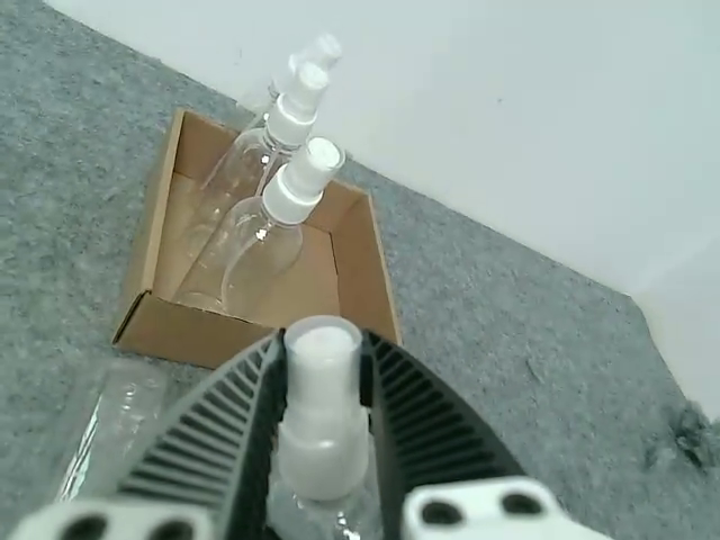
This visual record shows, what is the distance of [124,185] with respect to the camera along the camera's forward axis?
1.076 ft

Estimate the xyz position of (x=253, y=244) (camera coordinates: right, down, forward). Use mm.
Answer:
(-52, -14, 250)

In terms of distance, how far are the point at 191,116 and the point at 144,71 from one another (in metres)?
0.124

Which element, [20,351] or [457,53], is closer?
[20,351]

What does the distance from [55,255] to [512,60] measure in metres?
0.434

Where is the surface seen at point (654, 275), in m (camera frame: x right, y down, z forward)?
(0.450, 0.003, 0.778)

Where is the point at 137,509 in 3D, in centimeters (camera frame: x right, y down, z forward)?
(-3.1, 3.3, 7.0)

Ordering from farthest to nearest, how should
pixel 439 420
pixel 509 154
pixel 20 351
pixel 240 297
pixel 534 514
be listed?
pixel 509 154 > pixel 240 297 > pixel 20 351 > pixel 439 420 > pixel 534 514

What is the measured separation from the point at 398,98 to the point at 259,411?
1.534 ft

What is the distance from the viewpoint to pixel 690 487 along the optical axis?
0.499 m

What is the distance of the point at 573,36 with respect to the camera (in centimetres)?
48.8

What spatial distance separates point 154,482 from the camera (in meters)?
0.077

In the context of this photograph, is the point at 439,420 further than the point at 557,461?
No

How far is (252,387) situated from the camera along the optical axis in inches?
4.00

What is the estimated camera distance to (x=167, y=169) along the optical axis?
291 millimetres

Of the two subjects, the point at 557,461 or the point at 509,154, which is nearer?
the point at 557,461

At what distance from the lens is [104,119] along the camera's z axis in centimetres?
35.5

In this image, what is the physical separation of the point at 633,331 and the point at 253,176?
57.4cm

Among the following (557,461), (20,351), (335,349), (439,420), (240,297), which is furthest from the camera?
(557,461)

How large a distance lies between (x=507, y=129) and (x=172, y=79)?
344 mm

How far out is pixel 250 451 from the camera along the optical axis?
86mm

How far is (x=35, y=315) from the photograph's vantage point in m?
0.244

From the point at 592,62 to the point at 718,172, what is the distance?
27.3cm
